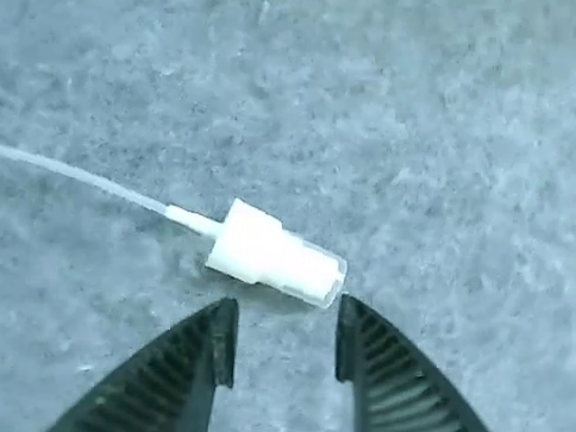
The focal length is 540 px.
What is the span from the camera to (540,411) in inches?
7.40

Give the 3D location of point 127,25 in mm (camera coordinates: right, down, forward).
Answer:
(-52, -62, 175)

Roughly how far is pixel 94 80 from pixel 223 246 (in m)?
0.070

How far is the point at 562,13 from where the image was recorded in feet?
0.629

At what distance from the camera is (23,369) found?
0.172 m

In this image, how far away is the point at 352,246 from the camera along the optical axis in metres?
0.183

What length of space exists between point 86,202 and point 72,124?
2.6 cm

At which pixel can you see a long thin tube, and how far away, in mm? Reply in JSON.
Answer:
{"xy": [30, 157], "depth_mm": 172}

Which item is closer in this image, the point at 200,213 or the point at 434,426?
the point at 434,426

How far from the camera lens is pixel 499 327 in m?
0.187

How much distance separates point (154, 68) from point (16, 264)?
0.254 feet

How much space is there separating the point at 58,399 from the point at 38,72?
0.106 meters

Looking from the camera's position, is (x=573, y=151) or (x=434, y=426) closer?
(x=434, y=426)

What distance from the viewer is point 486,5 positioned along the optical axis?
7.42 inches

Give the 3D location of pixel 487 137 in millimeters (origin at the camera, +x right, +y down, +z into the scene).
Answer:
(69, -27, 188)

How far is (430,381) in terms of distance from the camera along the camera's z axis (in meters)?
0.105

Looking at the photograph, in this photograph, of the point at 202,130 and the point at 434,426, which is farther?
the point at 202,130

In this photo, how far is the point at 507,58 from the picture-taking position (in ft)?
0.621
